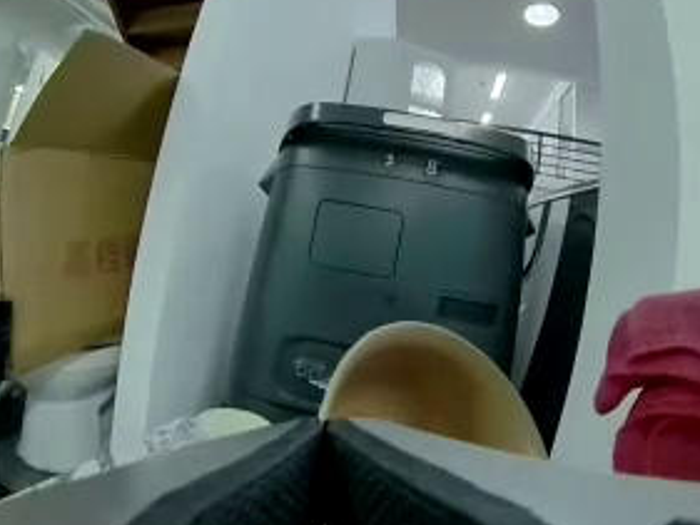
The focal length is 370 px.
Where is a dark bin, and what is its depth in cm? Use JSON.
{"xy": [382, 225], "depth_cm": 67.0}
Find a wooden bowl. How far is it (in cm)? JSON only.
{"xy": [442, 379], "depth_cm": 14.5}
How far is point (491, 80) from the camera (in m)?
3.802
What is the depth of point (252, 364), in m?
0.699
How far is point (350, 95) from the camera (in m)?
1.835
